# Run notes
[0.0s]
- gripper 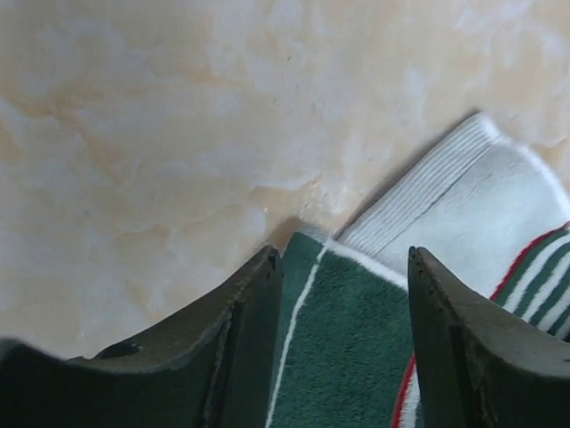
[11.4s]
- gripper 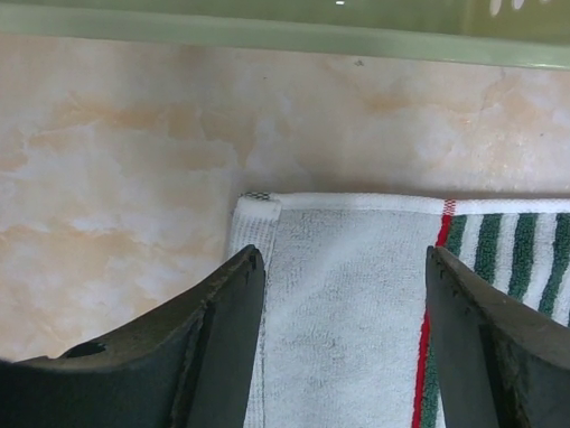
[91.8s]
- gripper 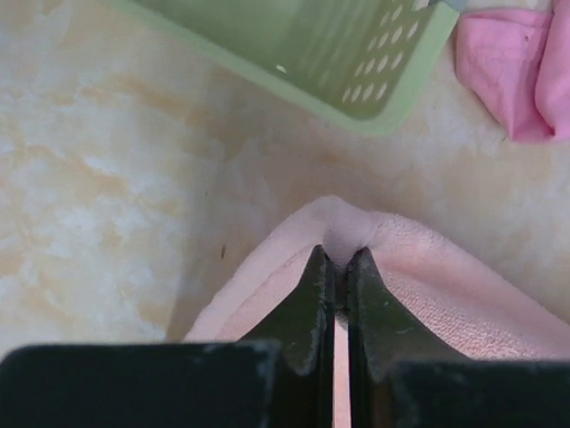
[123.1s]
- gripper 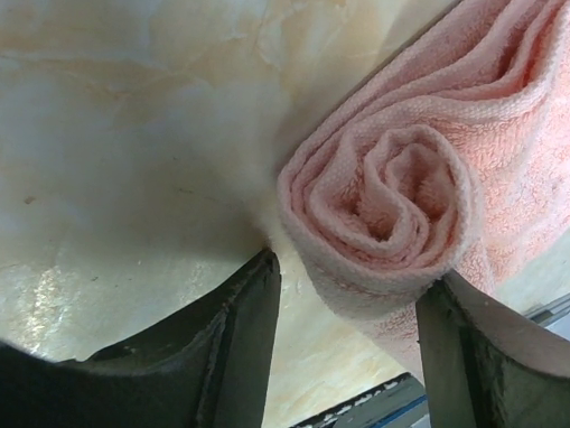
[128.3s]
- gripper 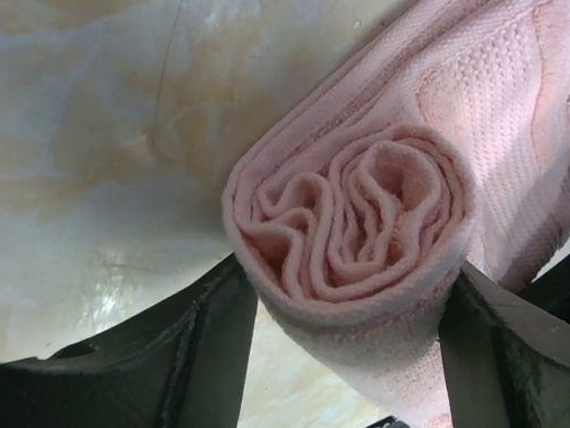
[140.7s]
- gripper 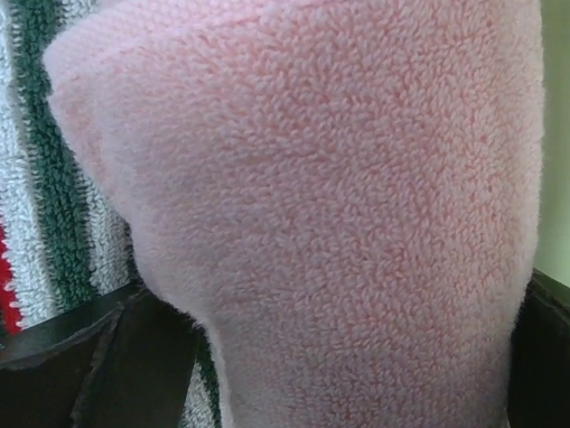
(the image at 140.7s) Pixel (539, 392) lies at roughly 0.101 metres from the camera.
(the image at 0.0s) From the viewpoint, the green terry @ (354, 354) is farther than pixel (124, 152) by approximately 0.036 metres.
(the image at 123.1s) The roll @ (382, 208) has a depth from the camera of 0.121 metres.
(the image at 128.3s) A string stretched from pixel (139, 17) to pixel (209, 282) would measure 0.059 metres.
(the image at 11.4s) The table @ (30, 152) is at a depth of 0.194 metres.
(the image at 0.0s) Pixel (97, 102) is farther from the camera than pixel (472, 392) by 0.105 metres.
